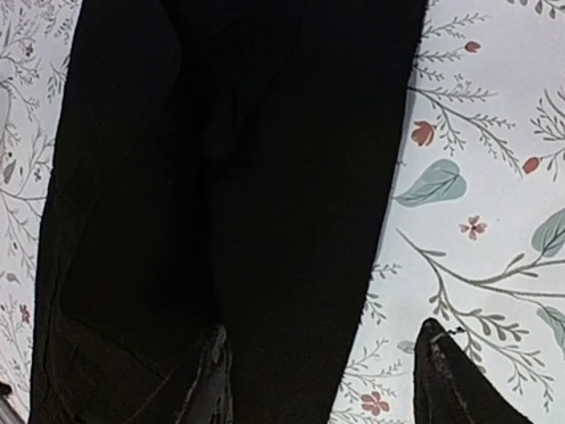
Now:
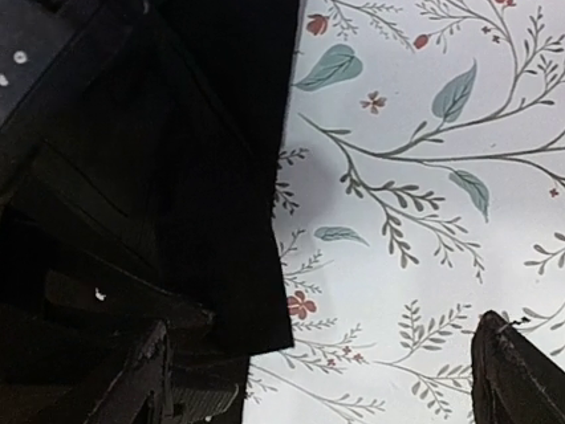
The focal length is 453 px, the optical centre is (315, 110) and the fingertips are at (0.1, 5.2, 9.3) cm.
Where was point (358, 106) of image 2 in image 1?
[457, 230]
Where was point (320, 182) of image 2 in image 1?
[409, 299]
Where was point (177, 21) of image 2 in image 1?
[274, 114]
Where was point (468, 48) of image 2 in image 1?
out of view
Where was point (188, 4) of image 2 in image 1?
[286, 96]
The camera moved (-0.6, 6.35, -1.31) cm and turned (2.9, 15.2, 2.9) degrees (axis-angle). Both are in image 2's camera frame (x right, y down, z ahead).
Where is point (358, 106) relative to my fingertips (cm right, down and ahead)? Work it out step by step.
In image 1: (457, 230)
Lens distortion: small
Without the rotation = (457, 230) rotated by (-2.9, -15.2, -2.9) degrees = (340, 245)
Parallax in y = 245 - 106 = 139 px
Pixels from centre = 245 - 110 = 135 px
Depth = (focal length × move down - pixels from centre × move ahead) / parallax = (453 × 6.35 - 135 × (-1.31)) / 139 = (2876.55 - (-176.85)) / 139 = 3053.4 / 139 = 22.0 cm
Right of the camera = (x - centre x) × depth / focal length = (358 - 315) × 22.0 / 453 = 2.1 cm
Down from the camera = (y - centre y) × depth / focal length = (106 - 110) × 22.0 / 453 = -0.2 cm
From the fingertips = (right, down, depth) - fingertips = (2.1, -0.2, 22.0) - (0.1, 5.2, 9.3) = (2.0, -5.4, 12.7) cm
Is that point where the fingertips would close? no
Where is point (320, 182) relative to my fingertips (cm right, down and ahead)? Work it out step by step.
In image 1: (409, 299)
Lens distortion: too large to triangulate
Estimated depth ≈ 20.9 cm
Right of the camera = (x - centre x) × depth / focal length = (320 - 315) × 20.9 / 453 = 0.2 cm
Down from the camera = (y - centre y) × depth / focal length = (182 - 110) × 20.9 / 453 = 3.3 cm
From the fingertips = (right, down, depth) - fingertips = (0.2, 3.3, 20.9) - (0.1, 5.2, 9.3) = (0.1, -1.9, 11.6) cm
Is that point where the fingertips would close? no
